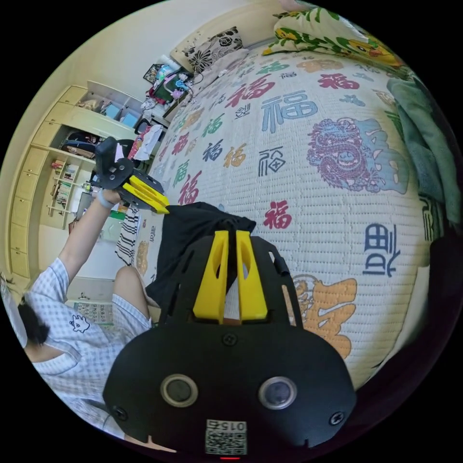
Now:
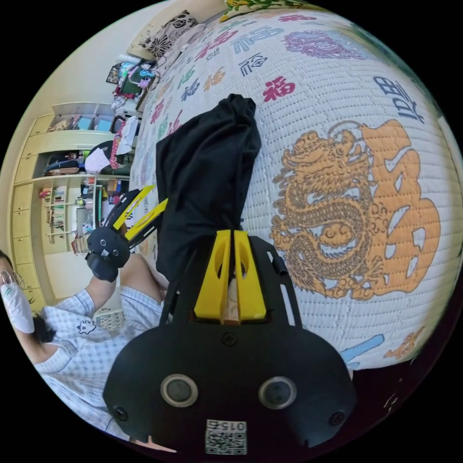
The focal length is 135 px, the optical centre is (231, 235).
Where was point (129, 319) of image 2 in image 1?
[119, 326]
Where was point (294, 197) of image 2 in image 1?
hidden
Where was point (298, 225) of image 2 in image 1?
hidden
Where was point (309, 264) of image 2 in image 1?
hidden
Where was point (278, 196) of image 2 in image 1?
hidden
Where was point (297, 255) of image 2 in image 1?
hidden
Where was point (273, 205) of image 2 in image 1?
hidden
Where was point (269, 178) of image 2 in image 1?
hidden
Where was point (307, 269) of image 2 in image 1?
hidden
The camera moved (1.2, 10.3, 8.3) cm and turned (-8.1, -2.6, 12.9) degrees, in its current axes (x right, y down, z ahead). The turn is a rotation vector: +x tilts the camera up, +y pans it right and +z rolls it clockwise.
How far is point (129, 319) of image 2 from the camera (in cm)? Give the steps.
Match in image 1: (119, 326)
Lens distortion: too large to triangulate
Estimated depth ~ 33.2 cm
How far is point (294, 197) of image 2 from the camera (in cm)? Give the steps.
Match in image 1: hidden, so can't triangulate
Estimated depth ~ 11.1 cm
